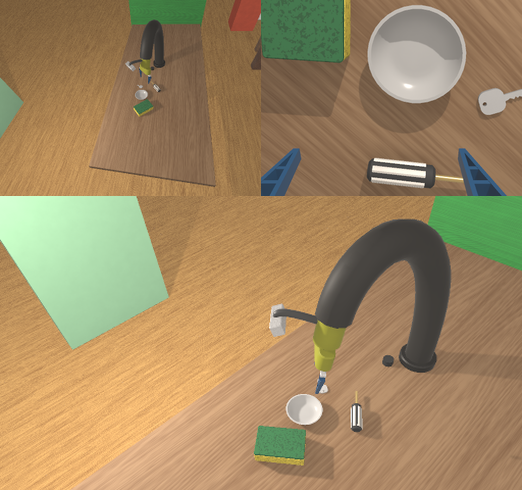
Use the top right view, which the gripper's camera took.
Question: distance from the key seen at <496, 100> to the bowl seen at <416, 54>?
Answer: 8.7cm

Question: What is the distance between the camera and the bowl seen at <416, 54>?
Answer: 28.1cm

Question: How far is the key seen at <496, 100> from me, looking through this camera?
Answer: 28.8cm

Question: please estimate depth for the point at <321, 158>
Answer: 32.6cm

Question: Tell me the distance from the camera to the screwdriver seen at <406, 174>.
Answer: 29.7cm

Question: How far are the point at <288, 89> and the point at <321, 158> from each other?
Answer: 8.0cm

